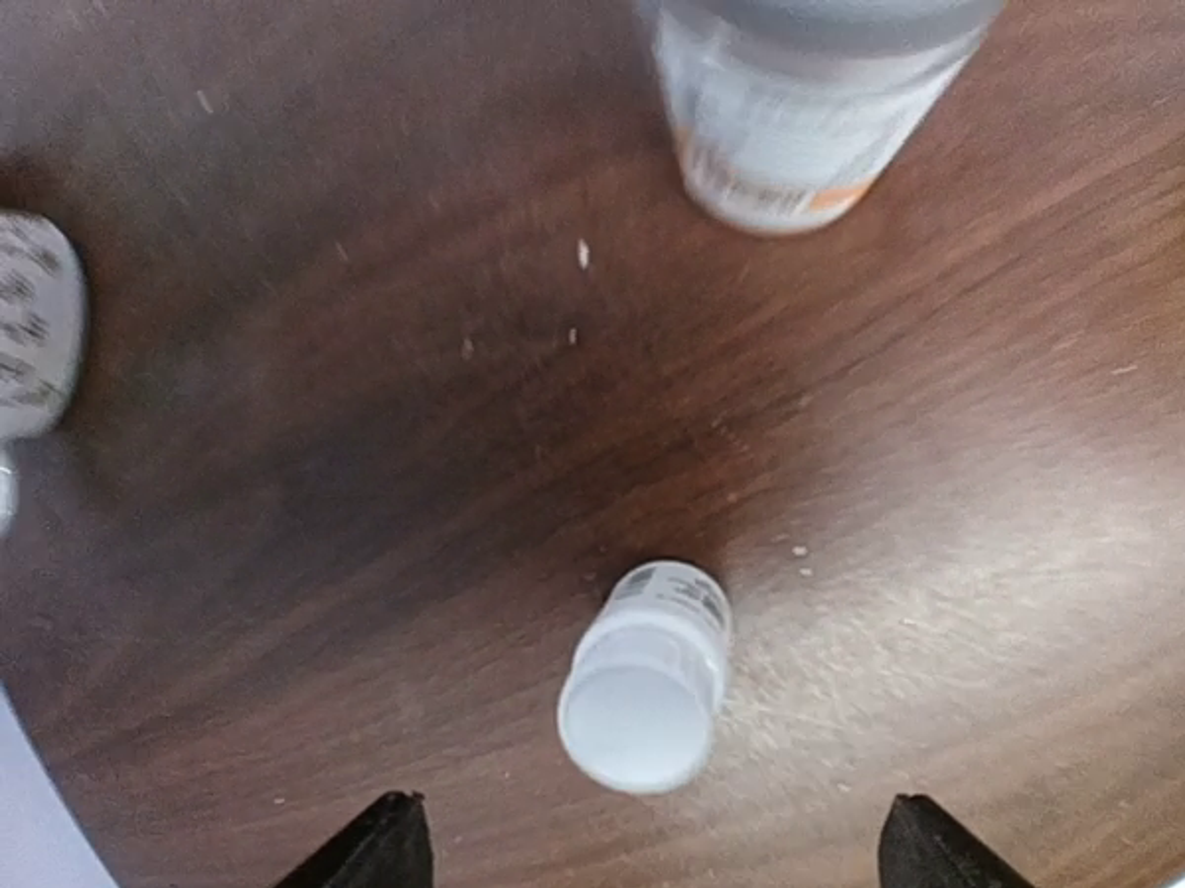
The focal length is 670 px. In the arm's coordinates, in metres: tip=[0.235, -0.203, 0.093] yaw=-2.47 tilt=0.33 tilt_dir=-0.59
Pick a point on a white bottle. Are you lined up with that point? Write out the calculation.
White bottle: pixel (642, 695)
Spot straight below the gripper: (671, 759)
Error right in the picture ≈ -0.006 m
Error up in the picture ≈ 0.014 m
Picture right, in the arm's axes = (cos(yaw), sin(yaw)) = (cos(-2.47), sin(-2.47)) = (-0.783, -0.622)
Picture up, in the arm's axes = (-sin(yaw), cos(yaw)) = (0.622, -0.783)
Move = error right · picture right + error up · picture up = -0.006 · (-0.783, -0.622) + 0.014 · (0.622, -0.783) = (0.013, -0.007) m
New position = tip + move = (0.235, -0.203) + (0.013, -0.007) = (0.248, -0.210) m
Distance to move = √(0.013² + (-0.007)²) = 0.015 m
Lined up (within 0.02 m)? 0.015 < 0.02, so yes
